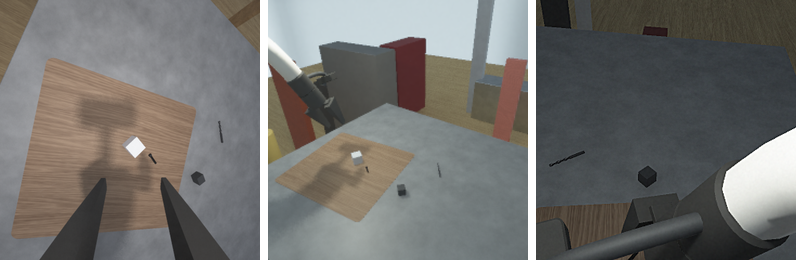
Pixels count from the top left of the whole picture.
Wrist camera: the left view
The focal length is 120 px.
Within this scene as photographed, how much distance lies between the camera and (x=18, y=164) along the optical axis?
246 mm

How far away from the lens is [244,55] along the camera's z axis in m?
0.421

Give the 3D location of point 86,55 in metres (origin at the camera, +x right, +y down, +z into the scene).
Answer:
(-0.091, -0.157, 0.273)

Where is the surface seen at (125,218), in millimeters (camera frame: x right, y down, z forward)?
(-11, 231, 320)

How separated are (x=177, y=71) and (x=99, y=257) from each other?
0.524 metres

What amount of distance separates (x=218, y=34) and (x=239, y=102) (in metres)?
0.232

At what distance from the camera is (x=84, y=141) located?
28.0 centimetres

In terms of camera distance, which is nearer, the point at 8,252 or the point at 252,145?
the point at 8,252

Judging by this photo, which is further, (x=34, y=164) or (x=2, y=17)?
(x=2, y=17)

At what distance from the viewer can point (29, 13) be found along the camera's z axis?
948 millimetres

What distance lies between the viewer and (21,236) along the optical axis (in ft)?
0.829

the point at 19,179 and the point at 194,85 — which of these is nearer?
the point at 19,179

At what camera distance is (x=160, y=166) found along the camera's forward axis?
34.3cm

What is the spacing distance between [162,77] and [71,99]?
23.2cm

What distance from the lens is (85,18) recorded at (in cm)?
26.9

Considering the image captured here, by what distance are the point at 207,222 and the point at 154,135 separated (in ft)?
1.239

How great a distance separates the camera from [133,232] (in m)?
0.331
